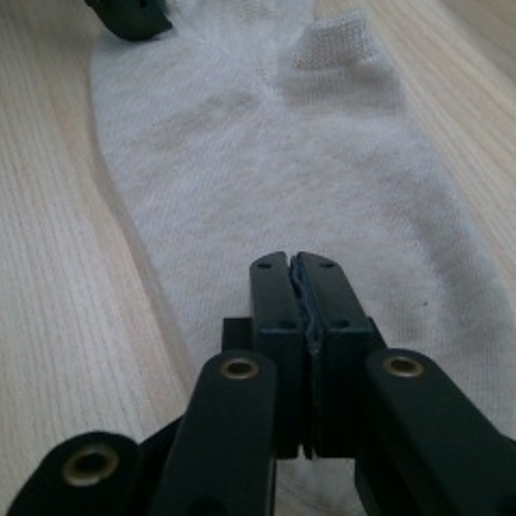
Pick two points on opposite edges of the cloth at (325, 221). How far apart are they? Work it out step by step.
Actual span ≈ 9.1 cm
Edge pixels: (164, 299), (443, 165)
Apparent span = √((443 - 164)² + (299 - 165)²) = 310 px
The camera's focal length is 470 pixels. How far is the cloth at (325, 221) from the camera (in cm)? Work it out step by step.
Depth = focal length × actual span / apparent span = 470 × 9.1 / 310 = 13.8 cm
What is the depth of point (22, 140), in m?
0.157
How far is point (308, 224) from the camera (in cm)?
13.7
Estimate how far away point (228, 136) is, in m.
0.152
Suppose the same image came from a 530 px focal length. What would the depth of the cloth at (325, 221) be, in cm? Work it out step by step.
Depth = focal length × actual span / apparent span = 530 × 9.1 / 310 = 15.6 cm
